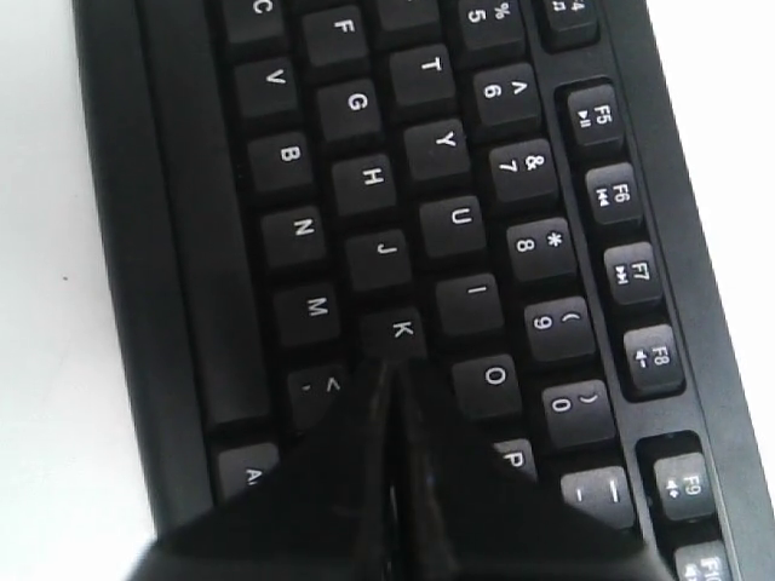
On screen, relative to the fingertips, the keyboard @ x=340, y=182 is higher.
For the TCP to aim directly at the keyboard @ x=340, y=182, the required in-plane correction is 1.2 cm left and 4.3 cm up.
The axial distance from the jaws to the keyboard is 4.1 cm.
